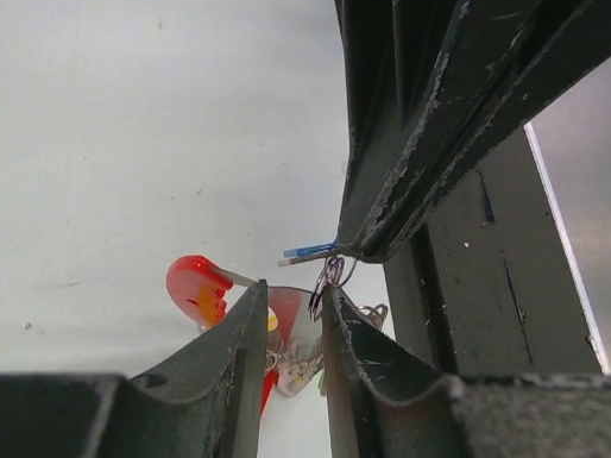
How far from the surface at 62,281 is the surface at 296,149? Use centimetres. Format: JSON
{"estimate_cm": 20.0}
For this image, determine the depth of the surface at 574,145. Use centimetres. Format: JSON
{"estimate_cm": 43.8}
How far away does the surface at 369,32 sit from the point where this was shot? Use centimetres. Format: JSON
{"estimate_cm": 12.9}
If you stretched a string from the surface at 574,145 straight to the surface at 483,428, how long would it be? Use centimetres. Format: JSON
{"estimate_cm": 48.1}
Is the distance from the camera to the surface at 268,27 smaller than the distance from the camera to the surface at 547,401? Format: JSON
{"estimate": false}
